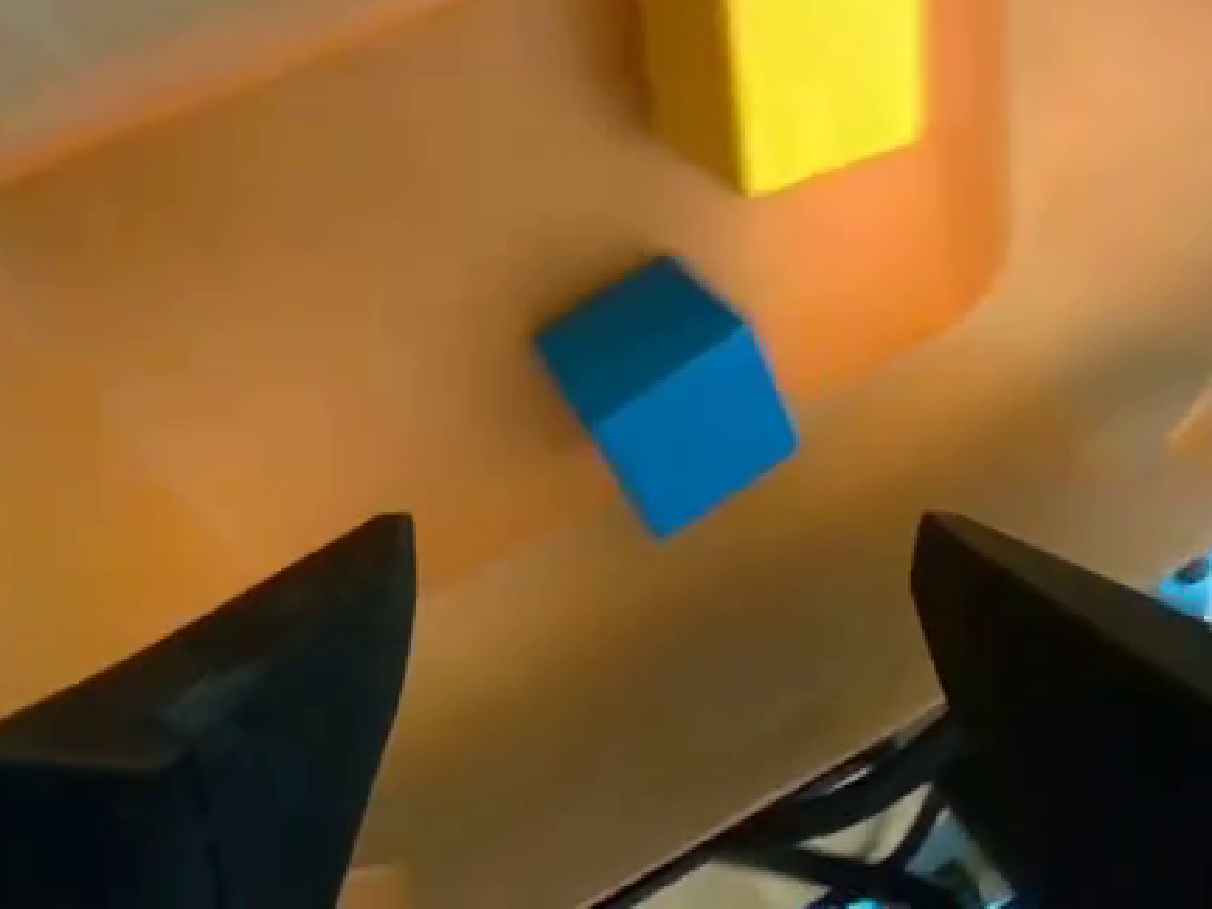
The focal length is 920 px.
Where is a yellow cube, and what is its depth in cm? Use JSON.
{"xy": [788, 43], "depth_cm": 11.5}
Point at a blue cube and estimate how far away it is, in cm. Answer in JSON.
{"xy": [665, 401], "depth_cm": 14.1}
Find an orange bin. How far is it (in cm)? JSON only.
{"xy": [260, 263], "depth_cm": 13.7}
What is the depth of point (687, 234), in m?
0.162
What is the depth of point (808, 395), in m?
0.192
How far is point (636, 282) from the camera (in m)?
0.159
